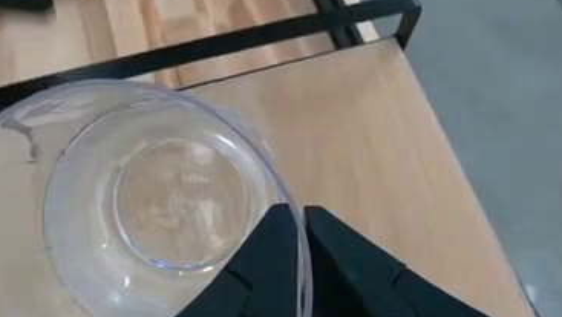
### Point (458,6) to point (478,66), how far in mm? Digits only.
211

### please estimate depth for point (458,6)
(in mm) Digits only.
1468

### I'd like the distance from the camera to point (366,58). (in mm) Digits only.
257

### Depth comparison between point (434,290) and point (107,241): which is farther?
point (107,241)

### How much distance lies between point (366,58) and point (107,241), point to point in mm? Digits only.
161

